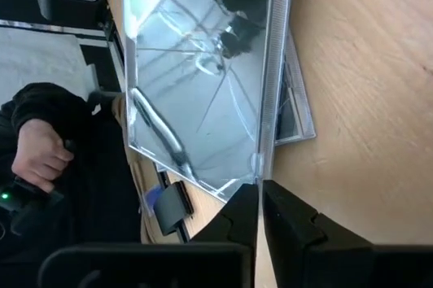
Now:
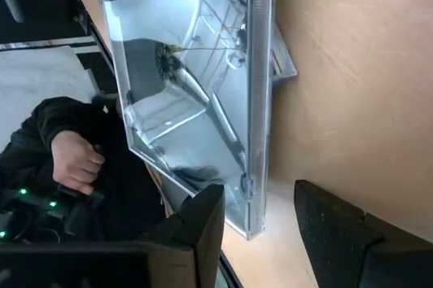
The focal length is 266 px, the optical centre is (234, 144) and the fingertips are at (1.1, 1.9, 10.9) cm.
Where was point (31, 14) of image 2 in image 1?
[57, 10]
